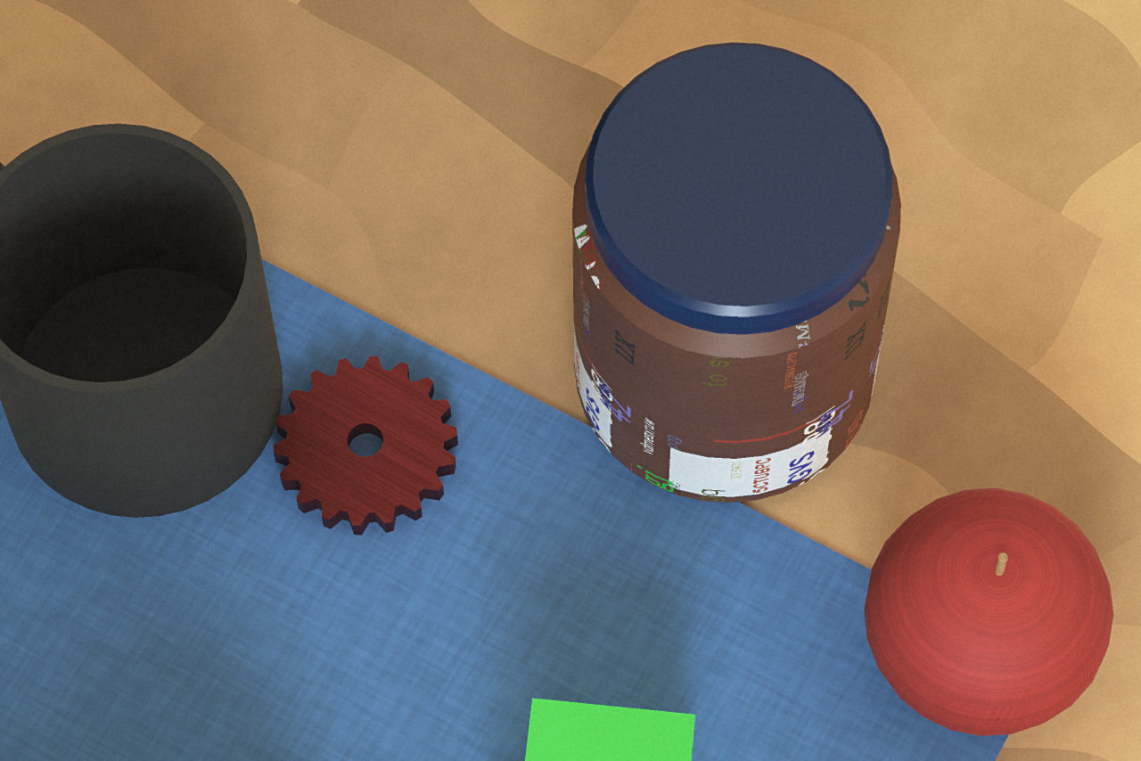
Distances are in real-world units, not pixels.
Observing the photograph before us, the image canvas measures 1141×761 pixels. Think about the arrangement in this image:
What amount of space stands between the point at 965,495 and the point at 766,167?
11.2cm

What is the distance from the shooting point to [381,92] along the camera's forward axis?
3.745 feet

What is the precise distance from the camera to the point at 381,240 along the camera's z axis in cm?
112.2

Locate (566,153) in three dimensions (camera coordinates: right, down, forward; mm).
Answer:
(-1, -68, 1133)

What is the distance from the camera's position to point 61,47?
1.148 metres

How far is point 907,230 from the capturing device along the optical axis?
3.680ft

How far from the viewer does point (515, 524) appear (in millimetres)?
1084

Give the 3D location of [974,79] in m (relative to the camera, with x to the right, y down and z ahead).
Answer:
(0.121, -0.090, 1.142)

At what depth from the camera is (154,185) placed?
106.2cm

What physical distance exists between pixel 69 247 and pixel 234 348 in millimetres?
89

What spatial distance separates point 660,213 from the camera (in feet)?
3.223

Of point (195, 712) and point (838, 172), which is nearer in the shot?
point (838, 172)

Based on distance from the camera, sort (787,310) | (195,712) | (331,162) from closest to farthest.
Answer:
1. (787,310)
2. (195,712)
3. (331,162)

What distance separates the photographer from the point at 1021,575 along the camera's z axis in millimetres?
1010

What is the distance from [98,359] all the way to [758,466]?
196mm

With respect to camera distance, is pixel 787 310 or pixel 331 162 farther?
pixel 331 162

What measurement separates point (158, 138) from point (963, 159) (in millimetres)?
249
